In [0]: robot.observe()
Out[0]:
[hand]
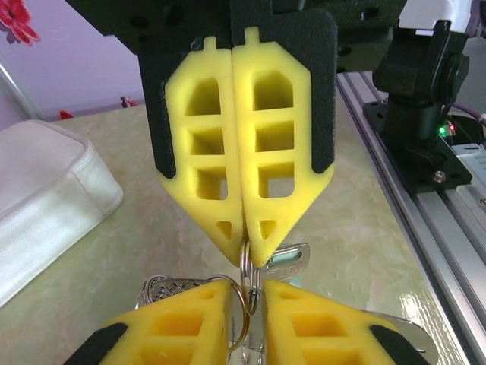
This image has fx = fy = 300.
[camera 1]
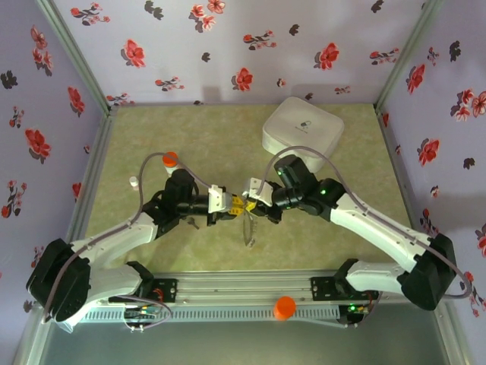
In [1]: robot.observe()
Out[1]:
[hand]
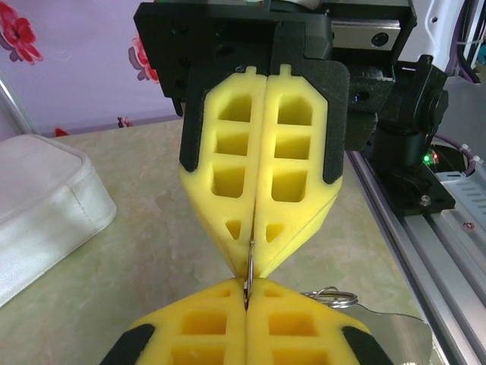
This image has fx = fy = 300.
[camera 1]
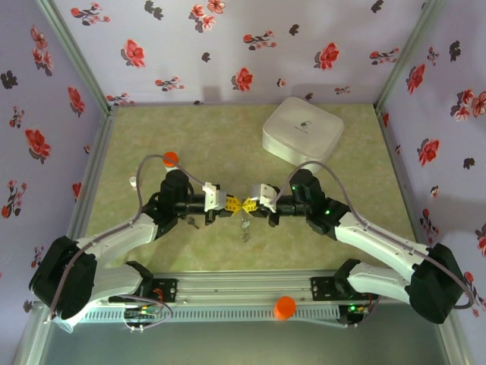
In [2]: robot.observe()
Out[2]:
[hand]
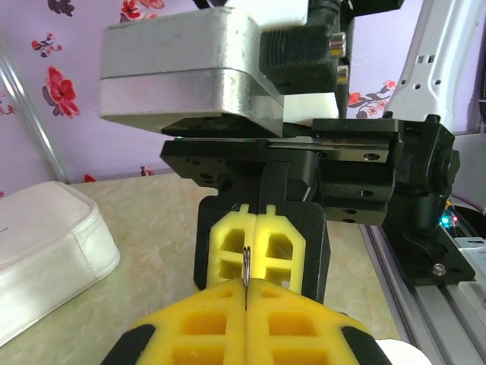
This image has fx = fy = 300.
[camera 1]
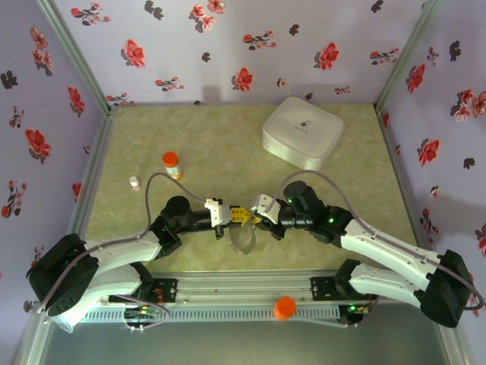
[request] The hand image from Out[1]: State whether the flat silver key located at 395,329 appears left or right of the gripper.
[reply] right
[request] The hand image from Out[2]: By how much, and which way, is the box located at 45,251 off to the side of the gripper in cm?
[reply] left 24.1
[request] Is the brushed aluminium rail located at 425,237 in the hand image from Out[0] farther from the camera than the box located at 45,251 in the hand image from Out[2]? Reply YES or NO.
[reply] NO
